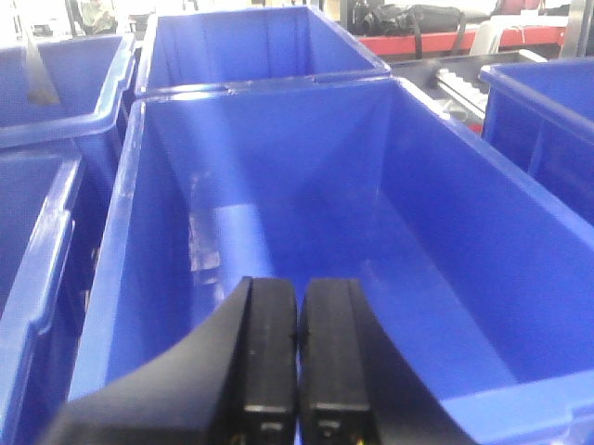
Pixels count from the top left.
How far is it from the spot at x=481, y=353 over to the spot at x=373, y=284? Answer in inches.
Just about 5.1in.
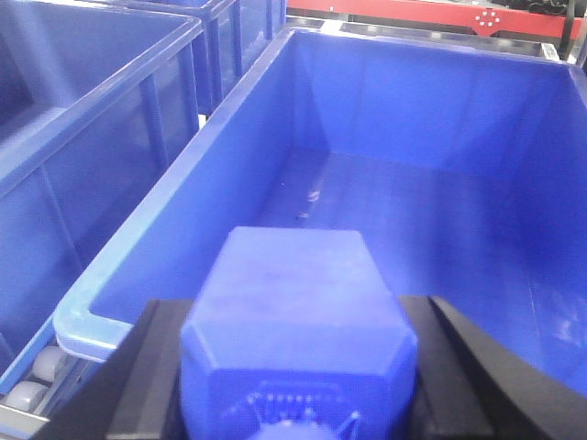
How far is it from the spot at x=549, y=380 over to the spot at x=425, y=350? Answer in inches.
Just about 0.9in.
